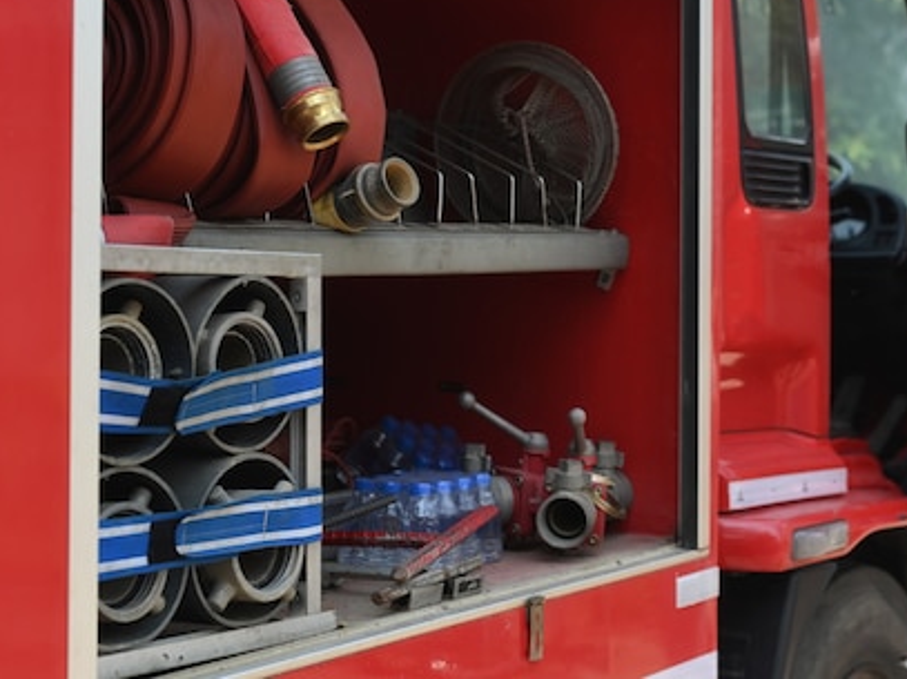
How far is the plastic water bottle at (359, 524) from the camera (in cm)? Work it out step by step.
Edge pixels: (373, 478), (347, 568)
True size ≈ 17.3 cm
Apparent size = √((373 − 347)² + (568 − 478)²) = 94 px
Focal length ≈ 1880 px
Distance = focal length × true size / apparent size = 1880 × 17.3 / 94 = 346.0 cm
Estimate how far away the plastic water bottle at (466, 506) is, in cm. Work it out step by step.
Edge pixels: (469, 475), (468, 558)
True size ≈ 15.7 cm
Apparent size = √((469 − 468)² + (558 − 475)²) = 83 px
Distance = focal length × true size / apparent size = 1880 × 15.7 / 83 = 355.6 cm
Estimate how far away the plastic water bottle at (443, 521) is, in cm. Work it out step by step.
Edge pixels: (449, 477), (445, 568)
True size ≈ 16.9 cm
Apparent size = √((449 − 445)² + (568 − 477)²) = 91 px
Distance = focal length × true size / apparent size = 1880 × 16.9 / 91 = 349.1 cm
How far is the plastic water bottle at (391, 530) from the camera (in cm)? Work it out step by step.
Edge pixels: (391, 475), (391, 575)
True size ≈ 18.6 cm
Apparent size = 575 − 475 = 100 px
Distance = focal length × true size / apparent size = 1880 × 18.6 / 100 = 349.7 cm
